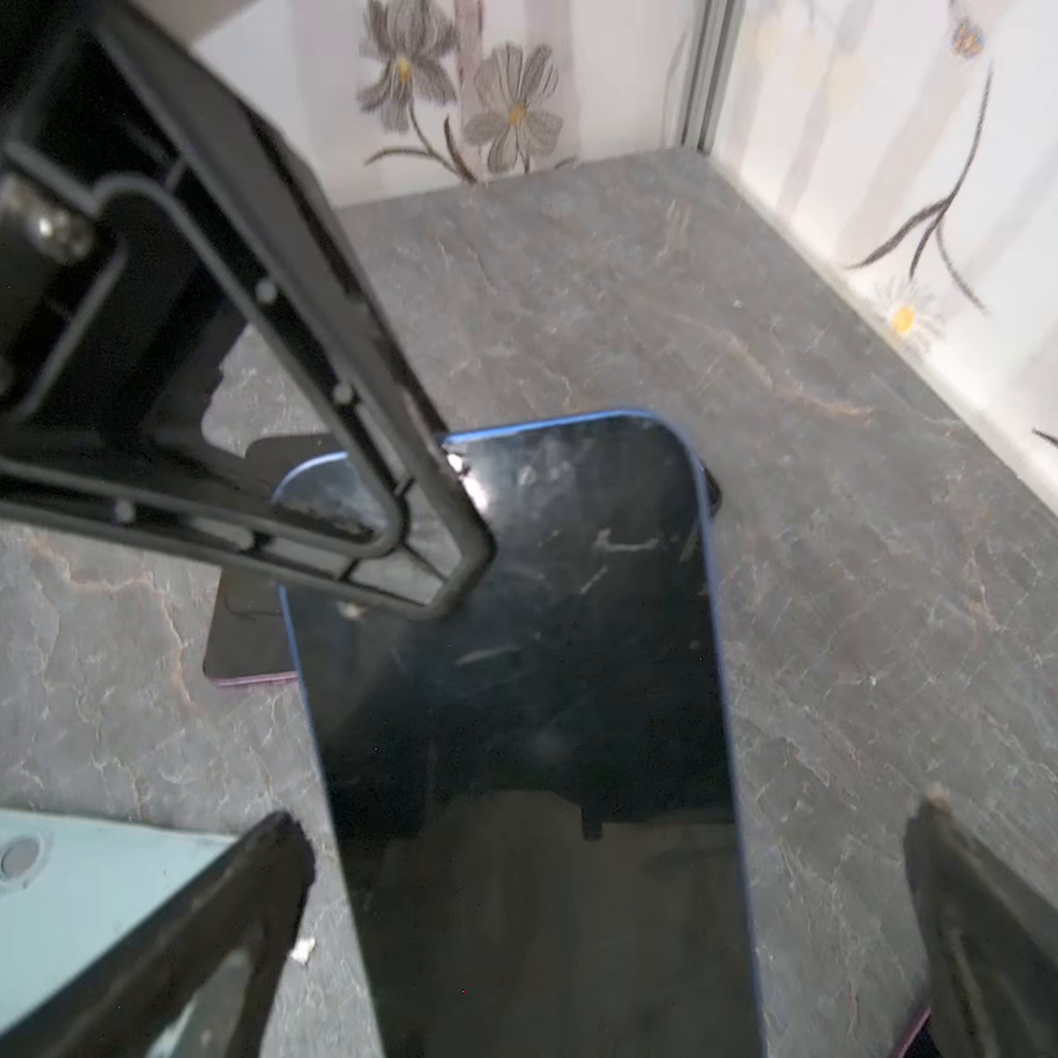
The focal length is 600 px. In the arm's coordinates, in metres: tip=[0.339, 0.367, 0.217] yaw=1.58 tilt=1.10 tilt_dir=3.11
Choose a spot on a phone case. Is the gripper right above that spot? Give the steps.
Phone case: pixel (18, 894)
Going straight down, the gripper lands at: (585, 866)
Gap right in the picture ≈ -0.221 m
Gap up in the picture ≈ 0.011 m, after correcting for the viewing angle (in raw pixels, the point is below the landing spot)
Picture right, in the arm's axes = (cos(yaw), sin(yaw)) = (cos(1.58), sin(1.58)) = (-0.009, 1.000)
Picture up, in the arm's axes = (-sin(yaw), cos(yaw)) = (-1.000, -0.009)
Move = gap right × picture right + gap up × picture up = -0.221 × (-0.009, 1.000) + 0.011 × (-1.000, -0.009) = (-0.009, -0.221) m
Goal = tip + move = (0.339, 0.367) + (-0.009, -0.221) = (0.330, 0.146) m
Distance to move = √((-0.009)² + (-0.221)²) = 0.221 m
Lined up (within 0.02 m)? 0.221 ≥ 0.02, so no
